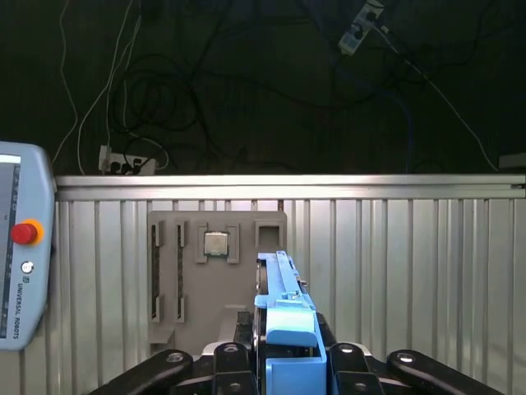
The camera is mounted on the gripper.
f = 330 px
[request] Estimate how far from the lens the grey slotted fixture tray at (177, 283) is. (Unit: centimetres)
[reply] 46.6 centimetres or so.
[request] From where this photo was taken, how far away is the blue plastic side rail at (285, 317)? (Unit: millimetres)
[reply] Looks like 127 millimetres.
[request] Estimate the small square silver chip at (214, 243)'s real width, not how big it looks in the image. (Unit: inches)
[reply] The small square silver chip at (214, 243): about 1.4 inches.
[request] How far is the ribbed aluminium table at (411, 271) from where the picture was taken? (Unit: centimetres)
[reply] 50.0 centimetres, roughly.
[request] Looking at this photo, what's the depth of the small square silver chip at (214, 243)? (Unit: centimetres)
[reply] Close to 47.3 centimetres.
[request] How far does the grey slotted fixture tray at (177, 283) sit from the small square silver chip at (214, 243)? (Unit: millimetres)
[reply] Close to 78 millimetres.
